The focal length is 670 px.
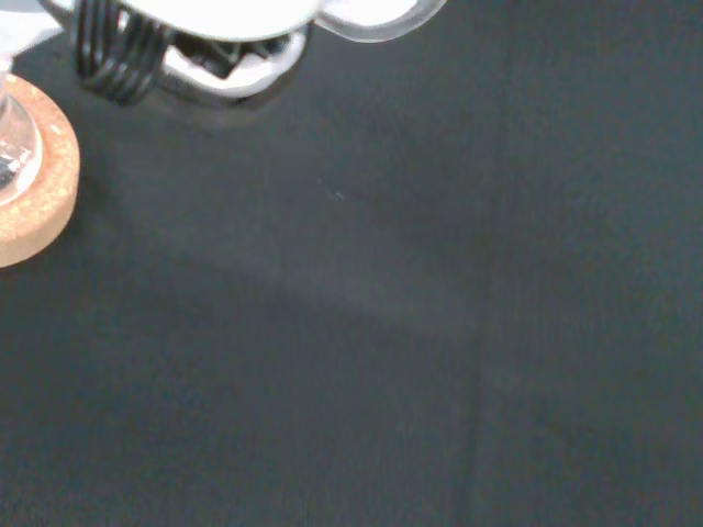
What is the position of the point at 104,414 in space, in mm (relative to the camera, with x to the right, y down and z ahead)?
(-105, 63, 284)

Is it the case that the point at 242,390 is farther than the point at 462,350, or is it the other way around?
the point at 462,350

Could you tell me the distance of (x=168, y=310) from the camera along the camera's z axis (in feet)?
1.013

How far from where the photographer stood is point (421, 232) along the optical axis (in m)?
0.383

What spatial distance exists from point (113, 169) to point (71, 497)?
0.147 m

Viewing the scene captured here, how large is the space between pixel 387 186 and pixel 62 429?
208mm

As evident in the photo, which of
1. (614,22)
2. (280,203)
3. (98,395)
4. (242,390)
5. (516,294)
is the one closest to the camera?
(98,395)

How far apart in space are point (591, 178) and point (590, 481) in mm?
198

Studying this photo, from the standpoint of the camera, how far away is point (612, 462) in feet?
1.267

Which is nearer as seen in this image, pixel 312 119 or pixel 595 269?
pixel 312 119

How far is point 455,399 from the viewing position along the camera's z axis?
1.171 feet

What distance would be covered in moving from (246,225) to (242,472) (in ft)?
0.391

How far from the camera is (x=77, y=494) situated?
0.270 m

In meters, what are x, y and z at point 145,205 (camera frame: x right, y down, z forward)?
(-0.099, -0.028, 0.320)

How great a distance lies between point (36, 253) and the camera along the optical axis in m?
0.294

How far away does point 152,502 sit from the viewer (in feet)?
0.921

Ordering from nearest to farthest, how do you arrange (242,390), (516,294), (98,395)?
(98,395)
(242,390)
(516,294)

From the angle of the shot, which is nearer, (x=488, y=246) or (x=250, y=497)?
(x=250, y=497)

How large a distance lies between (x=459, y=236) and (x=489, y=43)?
15.1 centimetres

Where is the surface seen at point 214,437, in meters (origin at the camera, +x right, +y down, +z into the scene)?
(-0.062, 0.077, 0.299)

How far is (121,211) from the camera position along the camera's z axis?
31.4 centimetres

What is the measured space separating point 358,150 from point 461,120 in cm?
8.1

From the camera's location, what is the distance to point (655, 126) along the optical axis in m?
0.503
